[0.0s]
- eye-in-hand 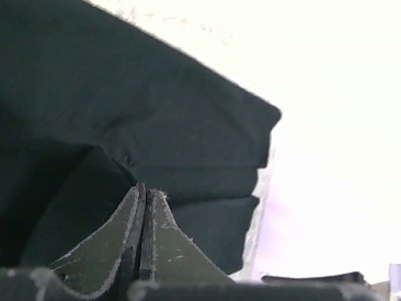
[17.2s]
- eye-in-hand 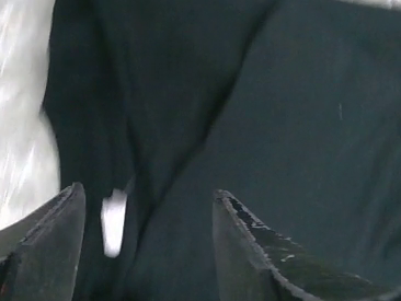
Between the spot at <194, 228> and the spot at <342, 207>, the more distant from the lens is the spot at <342, 207>.
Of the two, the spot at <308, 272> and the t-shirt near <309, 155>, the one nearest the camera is the spot at <308, 272>.
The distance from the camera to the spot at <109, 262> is 25.0 cm.
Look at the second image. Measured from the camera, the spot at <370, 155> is 30.5 cm away.
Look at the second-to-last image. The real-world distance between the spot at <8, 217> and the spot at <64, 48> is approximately 11.1 cm.
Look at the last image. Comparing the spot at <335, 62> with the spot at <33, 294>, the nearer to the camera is the spot at <33, 294>.
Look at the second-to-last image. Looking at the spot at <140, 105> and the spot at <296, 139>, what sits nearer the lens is the spot at <140, 105>.
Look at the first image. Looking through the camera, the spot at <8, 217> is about 25.2 cm away.
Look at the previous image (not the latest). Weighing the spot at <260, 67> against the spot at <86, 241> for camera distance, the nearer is the spot at <86, 241>.
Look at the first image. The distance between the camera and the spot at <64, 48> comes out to 26.6 cm.
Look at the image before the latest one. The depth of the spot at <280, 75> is 74.1 cm.
